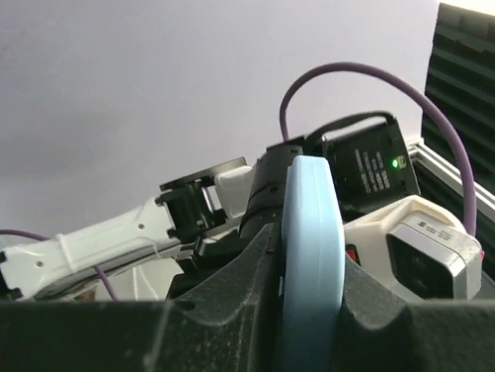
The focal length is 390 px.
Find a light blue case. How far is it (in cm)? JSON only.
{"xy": [313, 240], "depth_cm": 8.6}
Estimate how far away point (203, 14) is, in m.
0.626
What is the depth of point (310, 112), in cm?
81.8
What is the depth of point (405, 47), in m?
0.796
